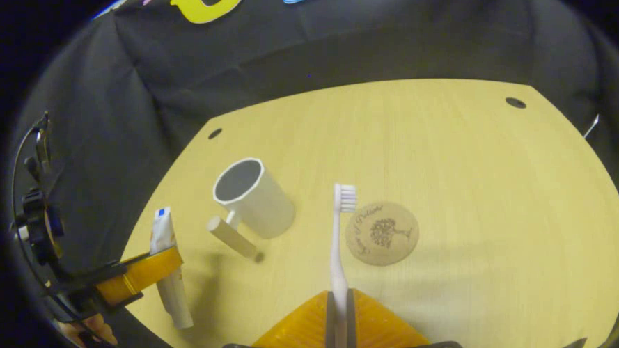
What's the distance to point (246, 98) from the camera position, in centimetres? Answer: 77.7 centimetres
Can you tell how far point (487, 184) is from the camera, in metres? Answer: 0.223 metres
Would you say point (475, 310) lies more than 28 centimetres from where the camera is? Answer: no
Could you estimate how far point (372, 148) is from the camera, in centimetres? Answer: 34.7 centimetres
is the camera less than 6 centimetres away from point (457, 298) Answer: no
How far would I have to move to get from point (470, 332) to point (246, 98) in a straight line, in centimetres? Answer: 90.8 centimetres
